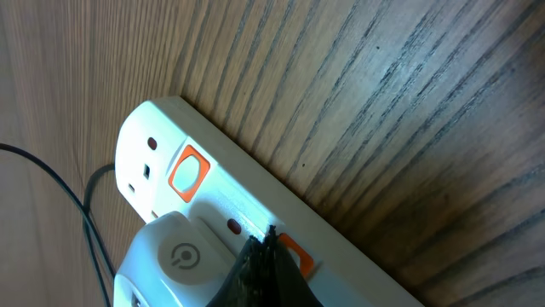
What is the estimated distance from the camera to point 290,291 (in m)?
0.059

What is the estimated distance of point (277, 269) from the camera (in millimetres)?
70

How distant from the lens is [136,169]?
0.139m

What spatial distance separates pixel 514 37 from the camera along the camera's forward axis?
0.064m

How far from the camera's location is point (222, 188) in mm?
109

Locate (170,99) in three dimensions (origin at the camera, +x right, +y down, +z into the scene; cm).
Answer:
(-4.9, -2.6, 13.6)

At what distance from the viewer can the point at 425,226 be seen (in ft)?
0.290

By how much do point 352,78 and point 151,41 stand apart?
0.111 metres

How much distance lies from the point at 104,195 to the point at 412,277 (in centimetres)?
24.6

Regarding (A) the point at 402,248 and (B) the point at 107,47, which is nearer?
(A) the point at 402,248

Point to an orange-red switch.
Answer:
[298,250]

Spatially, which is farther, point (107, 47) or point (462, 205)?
point (107, 47)

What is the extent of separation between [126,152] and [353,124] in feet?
0.365

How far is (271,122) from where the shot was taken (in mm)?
113

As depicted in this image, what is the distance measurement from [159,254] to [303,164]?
6.0cm

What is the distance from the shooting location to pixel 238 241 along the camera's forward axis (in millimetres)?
106

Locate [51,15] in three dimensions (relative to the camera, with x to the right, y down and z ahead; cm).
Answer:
(-16.5, -10.2, 20.6)

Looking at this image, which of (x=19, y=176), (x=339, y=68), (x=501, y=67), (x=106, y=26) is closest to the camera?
(x=501, y=67)
